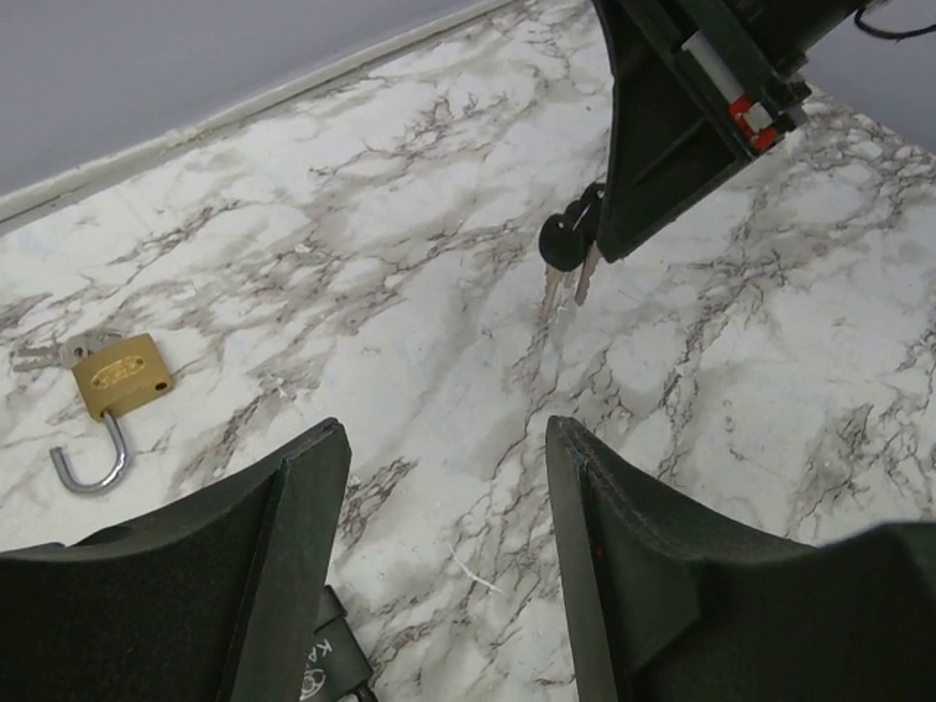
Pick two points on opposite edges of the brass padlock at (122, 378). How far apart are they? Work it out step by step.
Actual size ≈ 4.1 cm
Opposite edges: (107, 347), (136, 407)
Size in the image = √((136 − 107)² + (407 − 347)²) = 67 px
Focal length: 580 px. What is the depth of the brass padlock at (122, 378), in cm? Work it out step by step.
Depth = focal length × actual size / size in the image = 580 × 4.1 / 67 = 35.5 cm
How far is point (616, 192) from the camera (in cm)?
26.3
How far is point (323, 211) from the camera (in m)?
0.440
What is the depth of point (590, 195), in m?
0.278
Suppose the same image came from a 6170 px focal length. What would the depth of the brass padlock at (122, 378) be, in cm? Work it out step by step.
Depth = focal length × actual size / size in the image = 6170 × 4.1 / 67 = 377.6 cm
